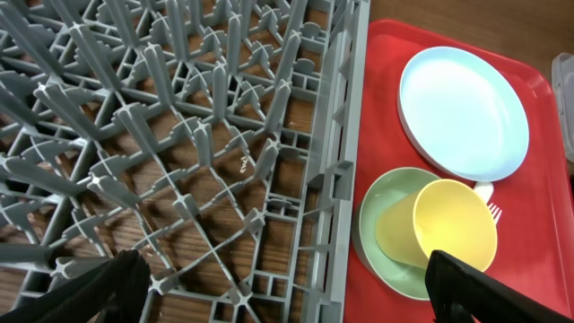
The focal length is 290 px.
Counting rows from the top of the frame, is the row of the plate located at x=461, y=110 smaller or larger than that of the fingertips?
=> Smaller.
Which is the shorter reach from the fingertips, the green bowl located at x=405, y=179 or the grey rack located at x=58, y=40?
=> The green bowl.
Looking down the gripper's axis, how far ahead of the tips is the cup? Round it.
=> 15 cm.
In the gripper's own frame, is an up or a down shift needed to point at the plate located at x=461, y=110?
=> Down.
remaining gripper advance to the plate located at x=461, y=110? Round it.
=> 30 cm.
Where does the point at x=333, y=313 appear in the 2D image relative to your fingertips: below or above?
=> Below.
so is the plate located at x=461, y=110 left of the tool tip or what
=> Nope.
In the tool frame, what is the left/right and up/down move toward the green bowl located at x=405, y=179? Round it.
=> Right: 12 cm; down: 7 cm.
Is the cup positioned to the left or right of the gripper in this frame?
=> Right.
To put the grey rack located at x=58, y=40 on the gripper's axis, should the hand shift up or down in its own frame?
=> Up.
